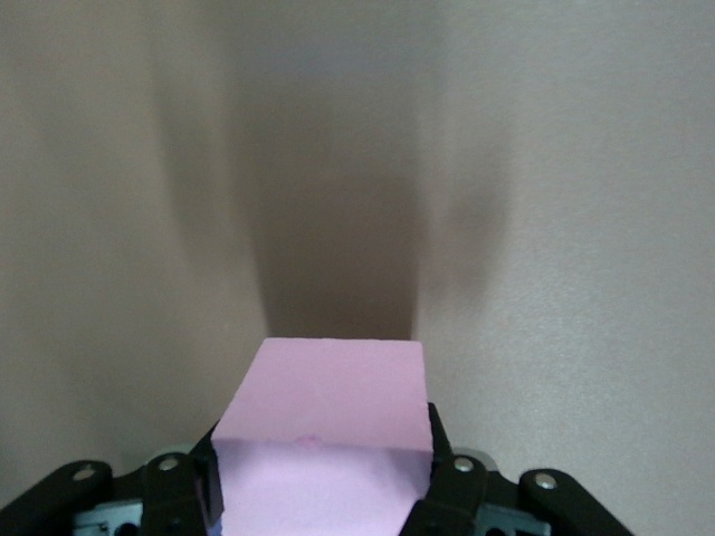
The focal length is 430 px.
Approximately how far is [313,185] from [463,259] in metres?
0.070

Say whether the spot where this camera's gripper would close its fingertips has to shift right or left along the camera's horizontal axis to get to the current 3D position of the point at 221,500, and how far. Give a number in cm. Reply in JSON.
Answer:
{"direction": "left", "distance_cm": 2.8}

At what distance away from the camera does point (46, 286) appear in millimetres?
229

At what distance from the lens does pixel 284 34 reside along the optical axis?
170 mm

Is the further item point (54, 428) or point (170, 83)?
point (54, 428)

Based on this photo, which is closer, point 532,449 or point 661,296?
point 661,296

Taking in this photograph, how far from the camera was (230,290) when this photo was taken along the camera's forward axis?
0.206 metres

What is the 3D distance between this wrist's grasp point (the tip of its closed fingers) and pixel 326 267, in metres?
0.071

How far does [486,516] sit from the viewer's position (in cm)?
9.2

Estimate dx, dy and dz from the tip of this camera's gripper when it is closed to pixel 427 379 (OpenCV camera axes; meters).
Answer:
(0.040, -0.014, 0.032)

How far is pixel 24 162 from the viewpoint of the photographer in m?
0.211

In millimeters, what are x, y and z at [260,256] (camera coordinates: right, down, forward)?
(-46, -8, 198)

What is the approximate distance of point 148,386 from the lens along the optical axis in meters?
0.232

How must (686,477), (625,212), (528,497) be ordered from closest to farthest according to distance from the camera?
(528,497) < (625,212) < (686,477)

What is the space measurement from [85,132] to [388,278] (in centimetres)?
15.6

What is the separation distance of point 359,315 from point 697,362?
0.451 feet

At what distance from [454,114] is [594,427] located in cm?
14.5

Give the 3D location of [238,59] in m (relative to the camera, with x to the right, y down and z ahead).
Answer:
(-0.050, -0.087, 0.176)

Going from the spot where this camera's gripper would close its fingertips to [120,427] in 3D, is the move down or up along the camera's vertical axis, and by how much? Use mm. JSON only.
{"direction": "down", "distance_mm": 25}

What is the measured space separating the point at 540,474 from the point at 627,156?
0.116m

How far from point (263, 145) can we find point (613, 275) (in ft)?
0.497

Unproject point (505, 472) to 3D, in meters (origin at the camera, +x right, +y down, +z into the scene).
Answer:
(0.068, 0.094, 0.201)

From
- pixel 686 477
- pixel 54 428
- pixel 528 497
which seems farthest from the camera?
pixel 54 428

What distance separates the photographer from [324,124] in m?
0.176

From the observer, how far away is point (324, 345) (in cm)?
15.6

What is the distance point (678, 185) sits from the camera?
155mm

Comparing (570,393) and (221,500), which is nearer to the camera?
(221,500)
